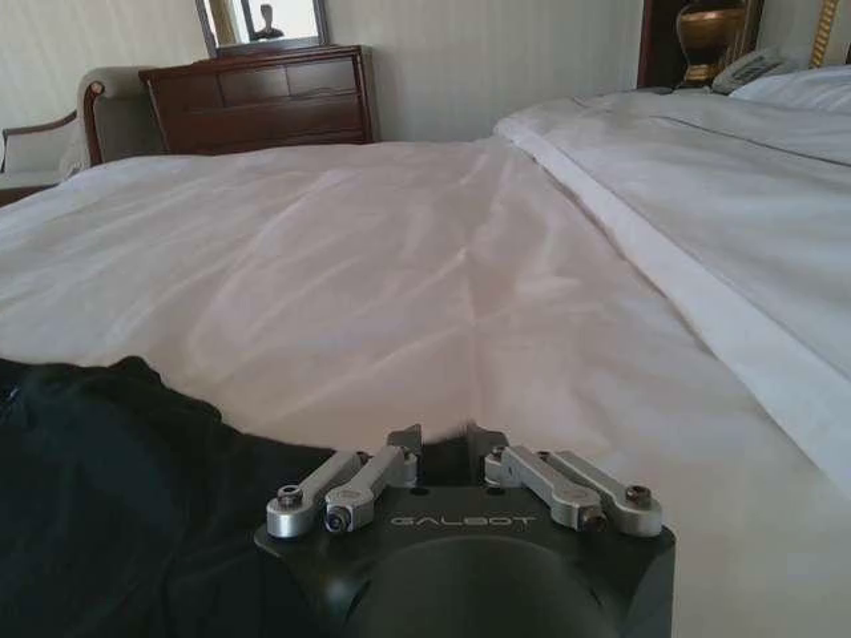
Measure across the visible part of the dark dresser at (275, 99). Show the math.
Actual span ≈ 112.2 cm
Endpoints: (154, 109), (368, 93)
Span in pixels = √((368 - 154)² + (109 - 93)²) = 215 px
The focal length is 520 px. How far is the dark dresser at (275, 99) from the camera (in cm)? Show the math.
Depth = focal length × actual span / span in pixels = 520 × 112.2 / 215 = 271.4 cm
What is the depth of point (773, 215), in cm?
38.0
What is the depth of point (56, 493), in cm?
26.6
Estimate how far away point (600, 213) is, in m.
0.569
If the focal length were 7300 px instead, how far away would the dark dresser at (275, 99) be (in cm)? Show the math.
Depth = focal length × actual span / span in pixels = 7300 × 112.2 / 215 = 3809.6 cm
